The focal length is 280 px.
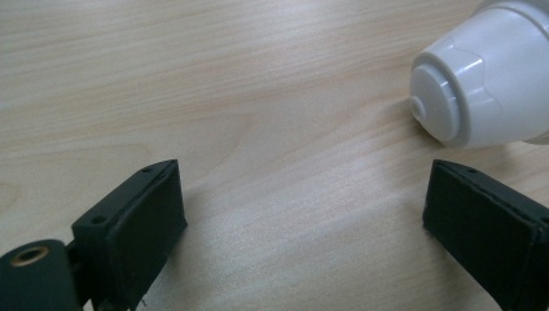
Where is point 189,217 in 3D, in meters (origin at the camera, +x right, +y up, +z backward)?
(-0.034, -0.024, -0.112)

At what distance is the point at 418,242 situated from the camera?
0.107m

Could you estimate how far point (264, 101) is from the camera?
5.27 inches

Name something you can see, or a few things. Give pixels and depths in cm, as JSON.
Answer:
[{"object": "capsule", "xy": [483, 83], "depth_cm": 8.7}]

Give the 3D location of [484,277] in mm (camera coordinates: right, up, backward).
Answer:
(55, -32, -73)

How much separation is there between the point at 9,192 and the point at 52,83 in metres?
0.056

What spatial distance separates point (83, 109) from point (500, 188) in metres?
0.164

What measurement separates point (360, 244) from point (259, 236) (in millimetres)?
39

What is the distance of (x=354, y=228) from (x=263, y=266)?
0.038 metres

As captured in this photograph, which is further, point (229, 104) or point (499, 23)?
point (229, 104)

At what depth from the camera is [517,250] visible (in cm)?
6.2

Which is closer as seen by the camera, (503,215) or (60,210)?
(503,215)

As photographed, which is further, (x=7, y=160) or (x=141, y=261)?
(x=7, y=160)

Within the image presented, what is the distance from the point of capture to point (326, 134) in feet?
0.416

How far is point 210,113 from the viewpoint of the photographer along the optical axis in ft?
0.429

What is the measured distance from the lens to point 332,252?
10.6cm

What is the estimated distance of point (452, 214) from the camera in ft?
0.266

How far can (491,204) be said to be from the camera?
0.069 m
